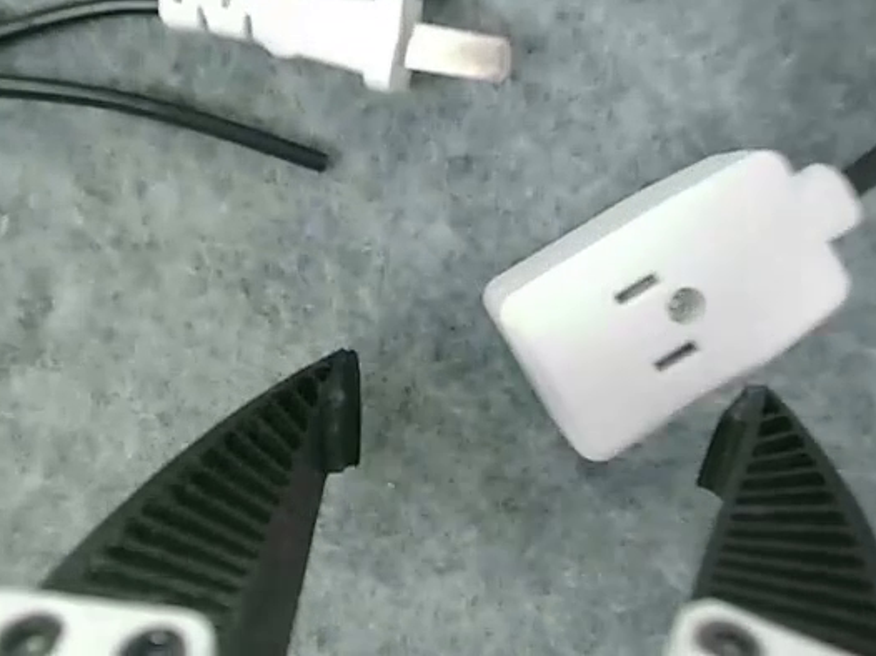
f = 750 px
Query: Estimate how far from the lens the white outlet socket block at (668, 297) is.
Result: 4.3 in
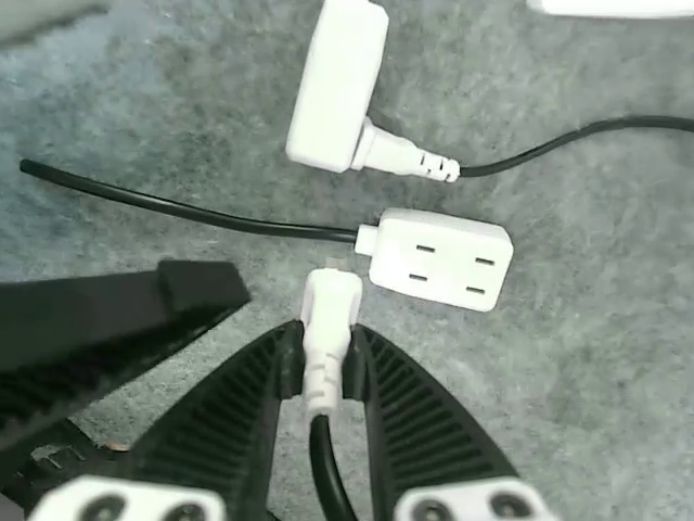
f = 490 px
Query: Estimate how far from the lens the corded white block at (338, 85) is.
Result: 5.7 in
